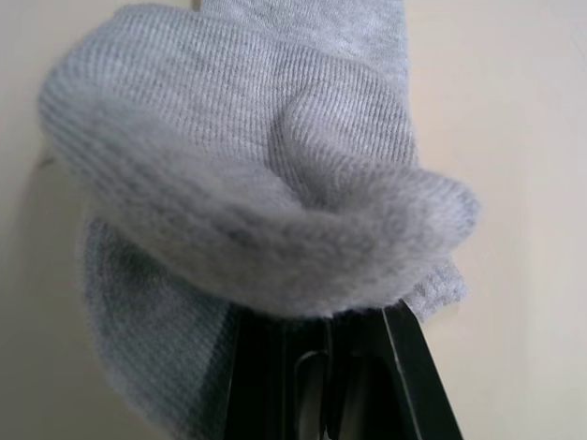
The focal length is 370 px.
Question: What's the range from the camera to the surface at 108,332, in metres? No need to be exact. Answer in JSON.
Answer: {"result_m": 0.07}

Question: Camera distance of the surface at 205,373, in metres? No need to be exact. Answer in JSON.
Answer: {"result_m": 0.07}

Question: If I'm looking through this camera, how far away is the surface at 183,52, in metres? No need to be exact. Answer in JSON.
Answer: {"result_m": 0.08}

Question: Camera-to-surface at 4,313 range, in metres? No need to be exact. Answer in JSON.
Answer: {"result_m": 0.08}

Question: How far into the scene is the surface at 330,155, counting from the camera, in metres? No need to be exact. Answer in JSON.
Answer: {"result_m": 0.08}

